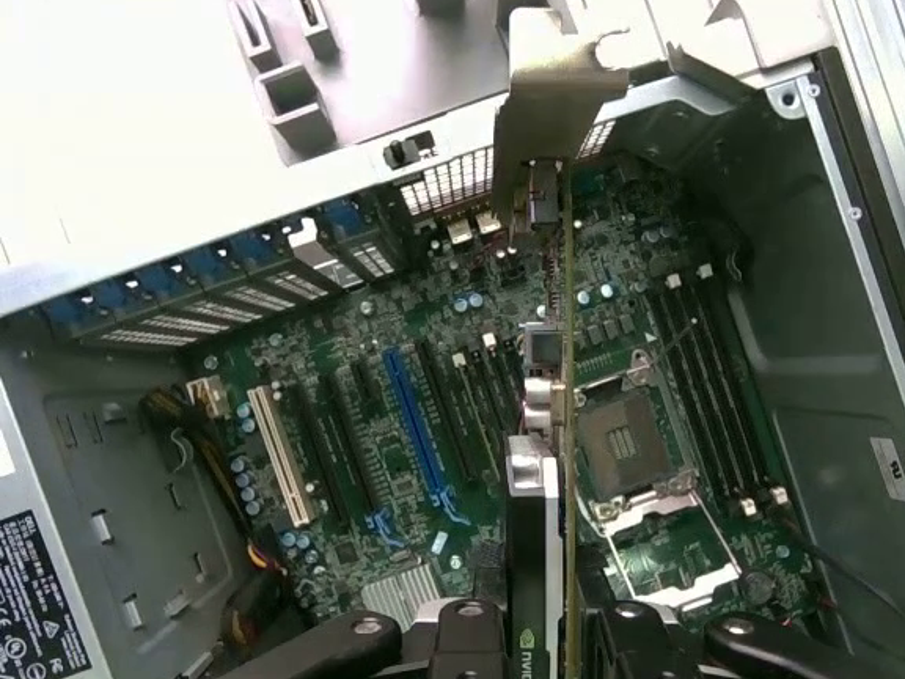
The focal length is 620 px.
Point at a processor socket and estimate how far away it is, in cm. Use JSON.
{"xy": [651, 450], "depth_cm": 38.4}
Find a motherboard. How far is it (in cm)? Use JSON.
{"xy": [470, 354], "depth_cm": 37.1}
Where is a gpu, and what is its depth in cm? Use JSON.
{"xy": [531, 528], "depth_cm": 13.1}
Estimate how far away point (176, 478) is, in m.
0.33
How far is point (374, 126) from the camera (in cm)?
39.4
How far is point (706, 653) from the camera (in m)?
0.10
